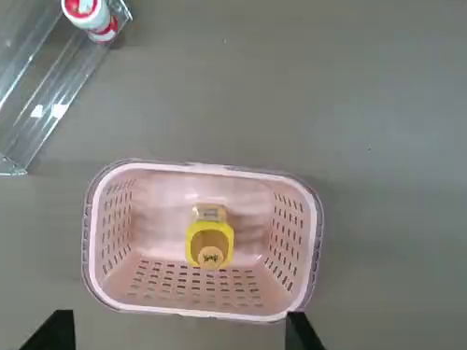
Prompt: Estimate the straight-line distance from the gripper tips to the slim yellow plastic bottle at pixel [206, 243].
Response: It's 27.9 cm.

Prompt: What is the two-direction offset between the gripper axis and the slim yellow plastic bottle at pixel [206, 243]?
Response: The gripper should go 1.0 cm right and 3.7 cm down.

